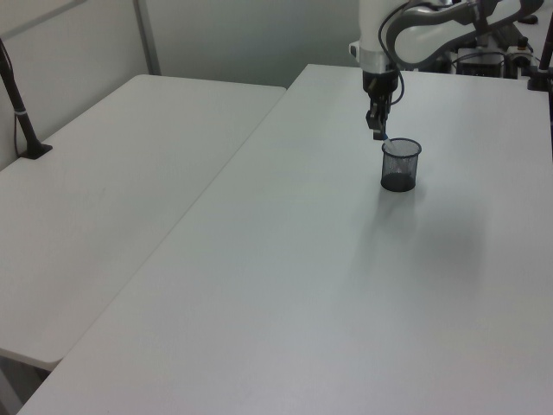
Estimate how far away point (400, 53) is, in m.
0.933
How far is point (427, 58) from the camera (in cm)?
92.8
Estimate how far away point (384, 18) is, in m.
0.995
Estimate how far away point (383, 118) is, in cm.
116.0
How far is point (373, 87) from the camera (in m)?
1.103
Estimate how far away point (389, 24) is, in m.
1.003
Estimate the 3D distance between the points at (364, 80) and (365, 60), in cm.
5.7
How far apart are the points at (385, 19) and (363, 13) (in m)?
0.045
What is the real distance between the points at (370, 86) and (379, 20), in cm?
14.6
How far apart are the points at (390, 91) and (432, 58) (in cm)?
18.0
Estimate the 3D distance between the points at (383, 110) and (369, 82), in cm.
7.8
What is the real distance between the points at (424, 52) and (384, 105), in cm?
22.8
